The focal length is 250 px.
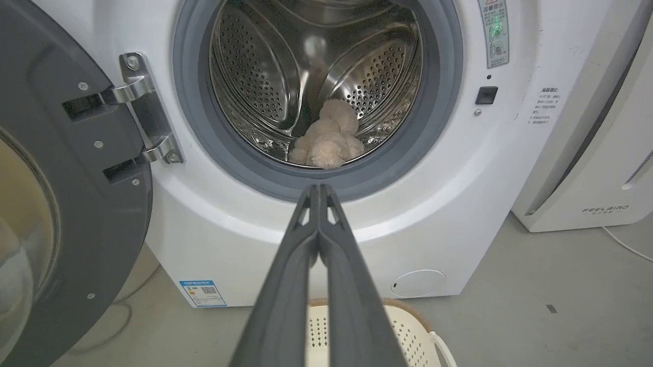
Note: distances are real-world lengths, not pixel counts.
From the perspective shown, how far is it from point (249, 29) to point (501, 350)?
0.886 metres

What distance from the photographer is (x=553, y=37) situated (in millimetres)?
248

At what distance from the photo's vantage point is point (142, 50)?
265 millimetres

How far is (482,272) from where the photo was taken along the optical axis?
2.079 ft

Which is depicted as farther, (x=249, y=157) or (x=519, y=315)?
(x=519, y=315)

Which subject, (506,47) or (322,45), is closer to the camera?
(506,47)

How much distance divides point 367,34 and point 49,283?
70.6 centimetres

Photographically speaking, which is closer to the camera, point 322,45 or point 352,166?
point 352,166

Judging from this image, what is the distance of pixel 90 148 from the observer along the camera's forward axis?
24.3 cm

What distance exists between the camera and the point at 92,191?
0.844 ft

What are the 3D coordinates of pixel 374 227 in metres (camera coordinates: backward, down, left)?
(-0.430, 0.087, -0.087)

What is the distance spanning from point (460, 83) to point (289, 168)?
29.1 cm

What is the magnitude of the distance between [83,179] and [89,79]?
0.328ft

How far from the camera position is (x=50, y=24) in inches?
7.88

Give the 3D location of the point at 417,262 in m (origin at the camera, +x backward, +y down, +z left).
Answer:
(-0.474, 0.163, -0.178)

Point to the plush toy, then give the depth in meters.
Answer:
(329,138), 0.478 meters

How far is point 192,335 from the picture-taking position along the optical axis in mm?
540

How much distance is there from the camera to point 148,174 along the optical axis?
304 mm
